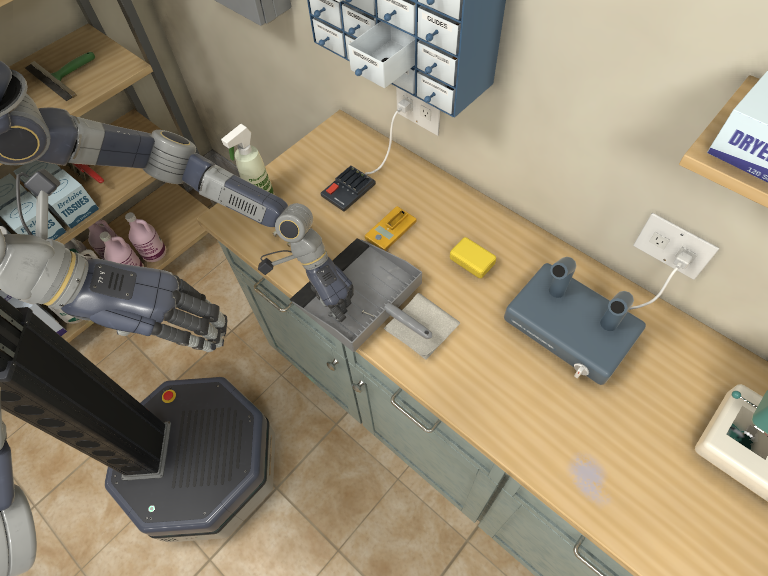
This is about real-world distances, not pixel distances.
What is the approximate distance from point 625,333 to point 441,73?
2.189ft

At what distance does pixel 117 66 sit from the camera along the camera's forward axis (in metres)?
1.78

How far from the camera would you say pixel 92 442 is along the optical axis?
1437mm

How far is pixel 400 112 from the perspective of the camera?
1.48 meters

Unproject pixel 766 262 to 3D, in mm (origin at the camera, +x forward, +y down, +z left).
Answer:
(1039, -48, -723)

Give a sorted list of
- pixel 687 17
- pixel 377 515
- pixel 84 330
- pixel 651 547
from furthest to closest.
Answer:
1. pixel 84 330
2. pixel 377 515
3. pixel 651 547
4. pixel 687 17

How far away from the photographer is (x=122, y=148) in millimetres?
1057

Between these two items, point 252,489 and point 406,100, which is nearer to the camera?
point 406,100

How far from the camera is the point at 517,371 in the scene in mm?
1208

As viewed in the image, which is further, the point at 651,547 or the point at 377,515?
the point at 377,515

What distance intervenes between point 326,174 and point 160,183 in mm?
1379

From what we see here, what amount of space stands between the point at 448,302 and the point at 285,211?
1.440 feet

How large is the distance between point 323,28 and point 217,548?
5.397 feet

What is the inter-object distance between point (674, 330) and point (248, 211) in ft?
3.21

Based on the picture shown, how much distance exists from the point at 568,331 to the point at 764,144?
1.869 feet

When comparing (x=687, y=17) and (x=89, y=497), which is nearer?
(x=687, y=17)

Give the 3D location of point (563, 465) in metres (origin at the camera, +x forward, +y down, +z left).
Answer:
(1.098, 0.355, -0.359)

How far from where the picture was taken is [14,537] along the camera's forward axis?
0.53 metres

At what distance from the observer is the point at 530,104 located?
1.17 meters

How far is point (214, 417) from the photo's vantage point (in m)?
1.83

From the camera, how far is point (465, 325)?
4.177 feet

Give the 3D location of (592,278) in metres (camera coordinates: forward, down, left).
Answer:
(1.326, -0.023, -0.503)

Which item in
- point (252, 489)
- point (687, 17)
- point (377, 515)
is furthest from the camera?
point (377, 515)
